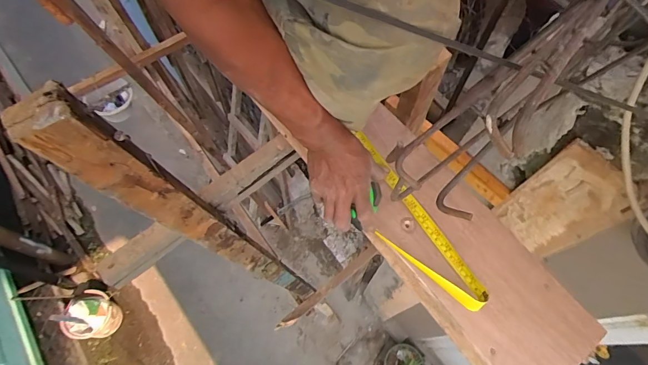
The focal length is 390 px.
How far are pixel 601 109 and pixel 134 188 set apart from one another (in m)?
0.731

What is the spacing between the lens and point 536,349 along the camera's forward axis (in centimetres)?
48.8

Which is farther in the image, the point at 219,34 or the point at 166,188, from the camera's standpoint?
the point at 166,188

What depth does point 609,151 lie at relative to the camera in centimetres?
70.0

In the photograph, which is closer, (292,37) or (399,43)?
(399,43)

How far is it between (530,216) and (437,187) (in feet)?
1.659

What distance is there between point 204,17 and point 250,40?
50mm

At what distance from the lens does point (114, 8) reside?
1975 mm

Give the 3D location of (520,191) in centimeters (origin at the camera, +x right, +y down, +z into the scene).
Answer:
(45.6, 2.1, 90.0)

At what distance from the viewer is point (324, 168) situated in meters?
0.506

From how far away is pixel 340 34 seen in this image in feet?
1.075

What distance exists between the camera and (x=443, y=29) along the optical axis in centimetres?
32.1

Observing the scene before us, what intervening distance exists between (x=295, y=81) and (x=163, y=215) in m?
0.240

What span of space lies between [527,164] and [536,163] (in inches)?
0.83

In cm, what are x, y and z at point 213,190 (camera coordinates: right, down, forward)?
(-18.3, 1.2, 64.3)

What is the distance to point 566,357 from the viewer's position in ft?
1.595

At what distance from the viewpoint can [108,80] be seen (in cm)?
207.6

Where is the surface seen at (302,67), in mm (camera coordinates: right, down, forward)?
(-23, -118, 399)

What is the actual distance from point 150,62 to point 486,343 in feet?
7.381

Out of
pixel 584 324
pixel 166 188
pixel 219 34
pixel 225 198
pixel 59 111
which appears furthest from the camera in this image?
pixel 225 198

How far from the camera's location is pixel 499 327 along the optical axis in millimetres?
495

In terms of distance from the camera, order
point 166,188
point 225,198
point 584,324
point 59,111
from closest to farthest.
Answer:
point 59,111 < point 166,188 < point 584,324 < point 225,198
